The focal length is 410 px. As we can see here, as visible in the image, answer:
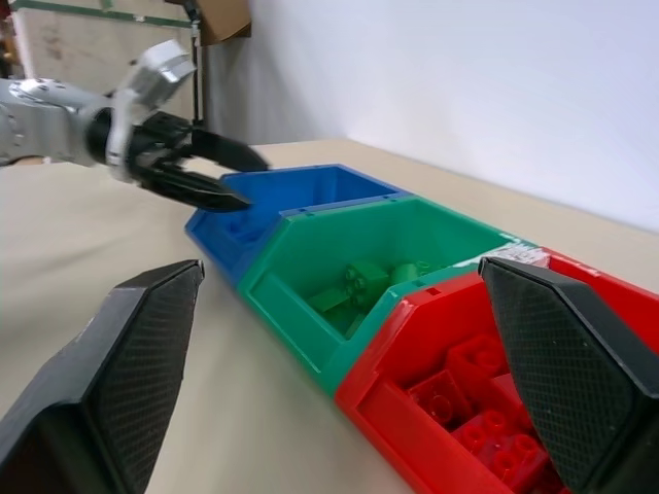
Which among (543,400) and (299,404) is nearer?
(543,400)

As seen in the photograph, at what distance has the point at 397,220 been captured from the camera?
0.356 meters

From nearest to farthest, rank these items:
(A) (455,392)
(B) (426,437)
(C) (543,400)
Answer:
1. (C) (543,400)
2. (B) (426,437)
3. (A) (455,392)

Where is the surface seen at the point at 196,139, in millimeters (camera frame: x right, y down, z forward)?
(-114, -94, 363)

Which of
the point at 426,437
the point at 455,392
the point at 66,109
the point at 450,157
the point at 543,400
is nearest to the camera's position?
the point at 543,400

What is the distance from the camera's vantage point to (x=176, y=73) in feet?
0.928

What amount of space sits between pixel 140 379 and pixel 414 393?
17.1 centimetres

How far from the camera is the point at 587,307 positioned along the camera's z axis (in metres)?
0.070

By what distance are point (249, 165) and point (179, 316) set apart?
328 millimetres

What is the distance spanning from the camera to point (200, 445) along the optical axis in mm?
207

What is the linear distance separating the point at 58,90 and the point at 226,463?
30.1 cm

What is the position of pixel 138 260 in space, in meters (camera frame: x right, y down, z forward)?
(-0.169, 0.015, 0.370)

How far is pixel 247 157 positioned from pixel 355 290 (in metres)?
0.173

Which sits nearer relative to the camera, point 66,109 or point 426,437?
point 426,437

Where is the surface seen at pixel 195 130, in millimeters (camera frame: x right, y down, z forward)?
(-114, -101, 358)

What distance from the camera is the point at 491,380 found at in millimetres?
205

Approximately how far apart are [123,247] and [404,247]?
0.268m

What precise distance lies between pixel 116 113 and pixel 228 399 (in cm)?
22.3

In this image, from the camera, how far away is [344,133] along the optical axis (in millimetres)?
1010

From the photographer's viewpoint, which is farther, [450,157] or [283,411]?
[450,157]

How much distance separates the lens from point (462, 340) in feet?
0.788

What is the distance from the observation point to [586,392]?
6.5cm

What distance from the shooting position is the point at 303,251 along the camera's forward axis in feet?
0.995
